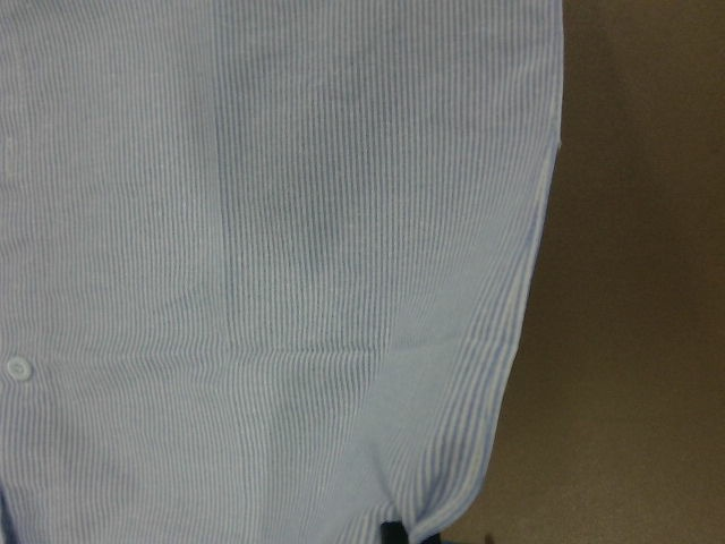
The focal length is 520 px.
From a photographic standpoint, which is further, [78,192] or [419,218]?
[78,192]

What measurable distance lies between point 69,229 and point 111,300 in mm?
41

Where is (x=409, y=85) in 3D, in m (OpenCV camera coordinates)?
(0.019, -0.077, 0.218)

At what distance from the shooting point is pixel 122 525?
24.6 cm

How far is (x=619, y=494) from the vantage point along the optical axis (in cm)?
22.4

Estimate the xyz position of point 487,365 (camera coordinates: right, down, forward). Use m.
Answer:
(0.040, 0.031, 0.171)

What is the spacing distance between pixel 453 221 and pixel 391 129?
4.7cm

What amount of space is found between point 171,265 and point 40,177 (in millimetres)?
84

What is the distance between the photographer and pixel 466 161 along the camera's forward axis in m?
0.222

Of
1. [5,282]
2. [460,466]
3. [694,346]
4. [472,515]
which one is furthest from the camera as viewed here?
[5,282]

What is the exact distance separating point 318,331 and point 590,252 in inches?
4.72

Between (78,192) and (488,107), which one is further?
(78,192)

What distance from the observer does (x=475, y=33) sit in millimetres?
214

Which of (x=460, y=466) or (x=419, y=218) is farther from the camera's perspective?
(x=419, y=218)

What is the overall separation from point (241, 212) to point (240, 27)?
0.255ft

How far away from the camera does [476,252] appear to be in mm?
213

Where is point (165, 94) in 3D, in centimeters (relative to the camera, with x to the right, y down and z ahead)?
(-8.8, -7.8, 23.3)

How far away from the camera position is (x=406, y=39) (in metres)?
0.215

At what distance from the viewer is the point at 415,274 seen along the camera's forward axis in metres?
0.224

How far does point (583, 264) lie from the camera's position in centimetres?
22.0

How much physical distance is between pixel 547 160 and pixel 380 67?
79 millimetres

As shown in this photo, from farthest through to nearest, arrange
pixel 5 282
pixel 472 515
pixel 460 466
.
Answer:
pixel 5 282 → pixel 472 515 → pixel 460 466

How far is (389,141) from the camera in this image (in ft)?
0.725
